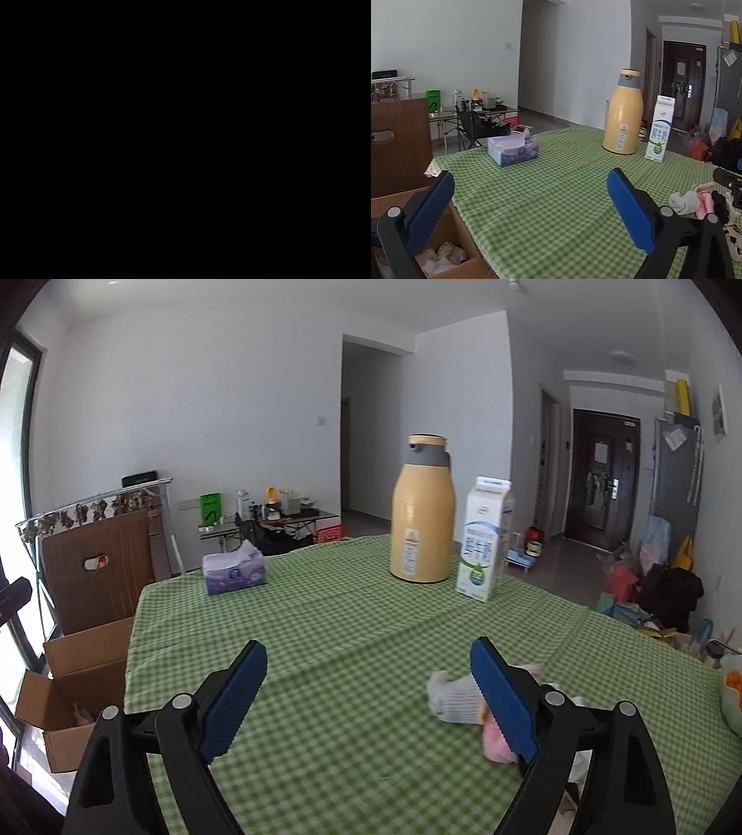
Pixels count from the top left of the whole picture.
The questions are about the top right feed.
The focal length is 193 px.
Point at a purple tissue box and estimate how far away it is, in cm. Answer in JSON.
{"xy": [513, 150], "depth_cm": 55.0}
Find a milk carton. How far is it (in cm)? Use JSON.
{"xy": [660, 128], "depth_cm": 56.5}
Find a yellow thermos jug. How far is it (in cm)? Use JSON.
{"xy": [623, 113], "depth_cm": 63.6}
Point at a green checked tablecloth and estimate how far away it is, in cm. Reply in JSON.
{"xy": [547, 220], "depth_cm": 33.8}
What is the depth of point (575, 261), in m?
0.236
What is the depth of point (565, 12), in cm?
336.6
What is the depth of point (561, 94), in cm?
376.5
